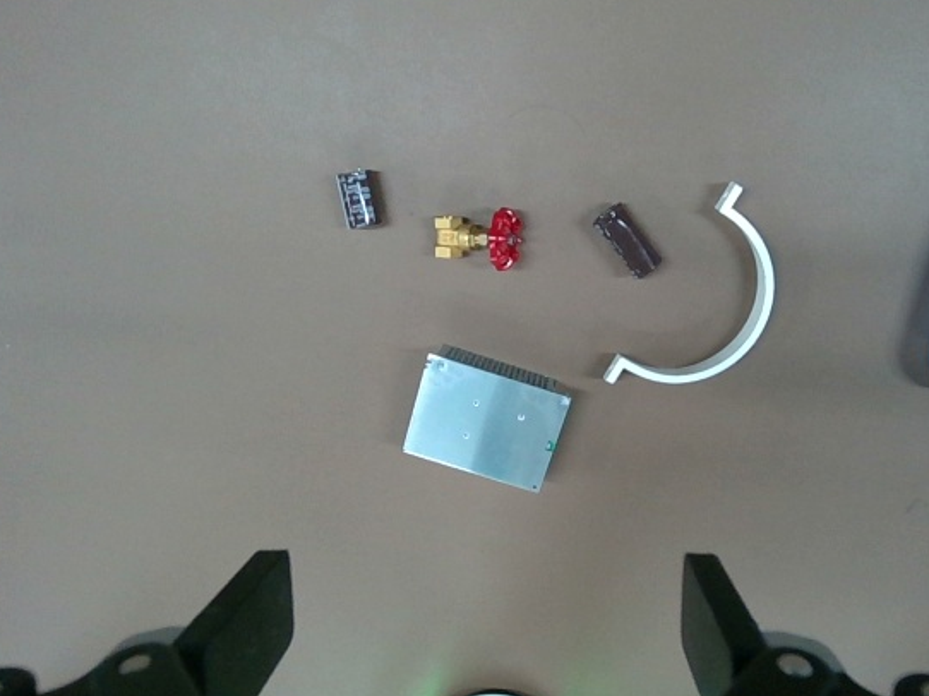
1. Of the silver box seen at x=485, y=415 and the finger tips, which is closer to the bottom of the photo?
the finger tips
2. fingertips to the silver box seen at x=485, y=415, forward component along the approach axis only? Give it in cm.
approximately 42 centimeters
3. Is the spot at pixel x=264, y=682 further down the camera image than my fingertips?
yes
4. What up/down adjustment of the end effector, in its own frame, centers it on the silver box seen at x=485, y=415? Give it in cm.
4 centimeters down
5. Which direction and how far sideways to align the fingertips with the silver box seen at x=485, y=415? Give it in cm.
3 centimeters to the left
